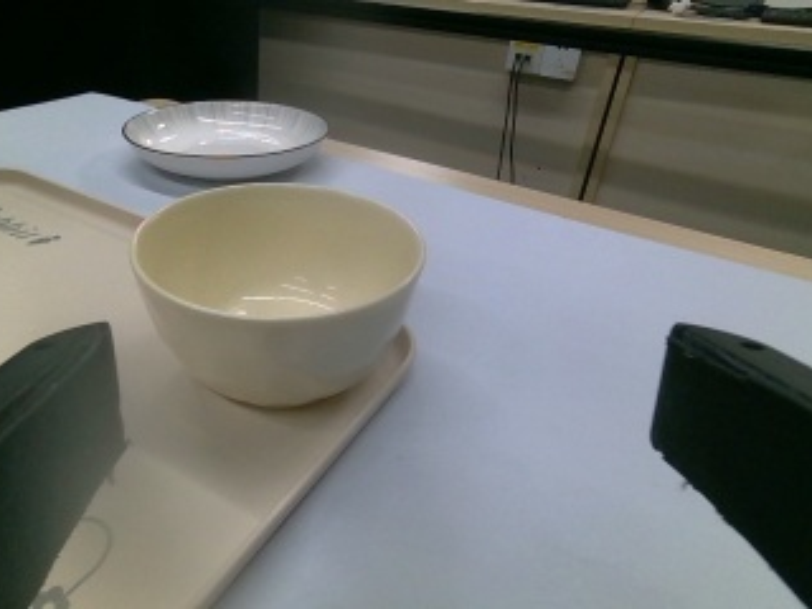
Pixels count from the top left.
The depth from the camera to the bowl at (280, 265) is 30.1 centimetres.
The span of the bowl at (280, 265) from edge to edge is 10.3 centimetres.
